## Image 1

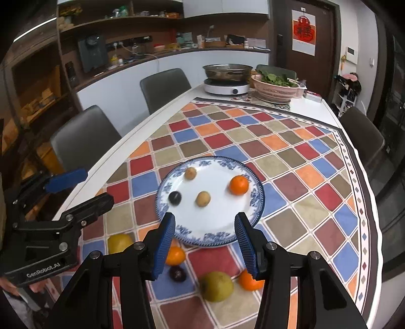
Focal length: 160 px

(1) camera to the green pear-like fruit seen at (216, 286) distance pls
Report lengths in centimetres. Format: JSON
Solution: {"value_cm": 16.5}
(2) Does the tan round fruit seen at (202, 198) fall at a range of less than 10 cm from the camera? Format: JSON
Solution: {"value": false}
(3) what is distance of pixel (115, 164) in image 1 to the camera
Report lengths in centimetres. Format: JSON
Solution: {"value_cm": 42.2}
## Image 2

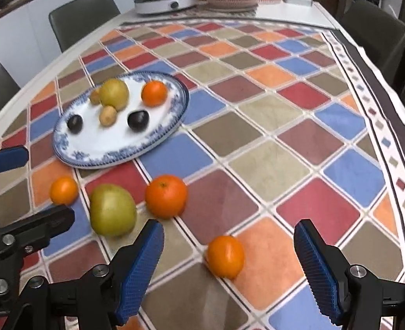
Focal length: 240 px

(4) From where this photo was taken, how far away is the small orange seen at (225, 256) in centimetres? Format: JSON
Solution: {"value_cm": 17.6}
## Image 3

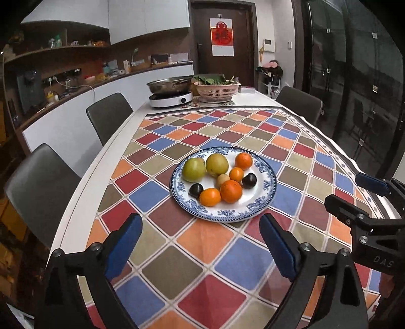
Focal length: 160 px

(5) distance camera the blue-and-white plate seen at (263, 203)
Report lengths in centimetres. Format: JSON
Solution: {"value_cm": 26.0}
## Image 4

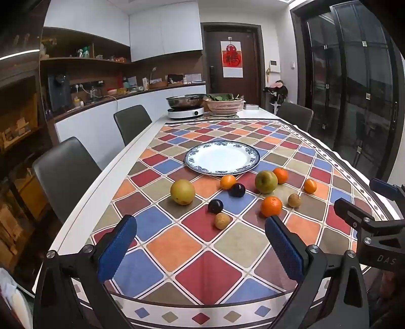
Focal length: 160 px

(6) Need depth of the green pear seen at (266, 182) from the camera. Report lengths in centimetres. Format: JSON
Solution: {"value_cm": 29.2}
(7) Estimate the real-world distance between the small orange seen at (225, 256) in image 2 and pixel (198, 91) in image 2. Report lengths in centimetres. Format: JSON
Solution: {"value_cm": 26.9}
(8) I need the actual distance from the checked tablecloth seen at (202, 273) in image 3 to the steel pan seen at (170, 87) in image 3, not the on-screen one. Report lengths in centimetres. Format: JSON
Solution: {"value_cm": 78.9}
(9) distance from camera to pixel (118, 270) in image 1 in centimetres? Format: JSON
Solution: {"value_cm": 6.1}
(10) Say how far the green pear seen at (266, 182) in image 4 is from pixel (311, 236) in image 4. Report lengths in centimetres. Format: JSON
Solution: {"value_cm": 14.1}
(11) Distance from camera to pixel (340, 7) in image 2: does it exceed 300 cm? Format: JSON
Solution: {"value": false}
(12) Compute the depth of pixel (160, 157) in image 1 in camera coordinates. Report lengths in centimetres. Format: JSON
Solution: {"value_cm": 42.1}
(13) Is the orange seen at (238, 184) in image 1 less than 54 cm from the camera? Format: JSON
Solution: {"value": true}
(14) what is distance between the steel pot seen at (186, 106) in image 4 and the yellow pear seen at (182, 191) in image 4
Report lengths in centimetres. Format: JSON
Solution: {"value_cm": 80.1}
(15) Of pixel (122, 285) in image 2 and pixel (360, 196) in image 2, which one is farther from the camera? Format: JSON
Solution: {"value": "pixel (360, 196) in image 2"}
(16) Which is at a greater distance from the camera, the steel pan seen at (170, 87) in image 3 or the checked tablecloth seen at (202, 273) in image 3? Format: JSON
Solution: {"value": "steel pan"}
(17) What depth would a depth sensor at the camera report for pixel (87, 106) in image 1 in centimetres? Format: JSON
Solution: {"value_cm": 70.0}
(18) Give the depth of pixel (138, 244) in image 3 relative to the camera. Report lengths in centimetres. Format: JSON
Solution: {"value_cm": 22.5}
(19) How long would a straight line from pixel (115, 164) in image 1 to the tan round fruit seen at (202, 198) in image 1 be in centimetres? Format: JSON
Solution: {"value_cm": 30.9}
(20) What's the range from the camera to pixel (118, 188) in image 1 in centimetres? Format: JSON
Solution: {"value_cm": 35.5}
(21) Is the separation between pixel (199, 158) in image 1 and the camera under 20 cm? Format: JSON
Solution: {"value": false}
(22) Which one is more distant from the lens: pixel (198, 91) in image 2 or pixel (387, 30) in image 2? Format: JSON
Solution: {"value": "pixel (387, 30) in image 2"}
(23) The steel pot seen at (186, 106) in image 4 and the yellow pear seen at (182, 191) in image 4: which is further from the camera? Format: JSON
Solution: {"value": "steel pot"}
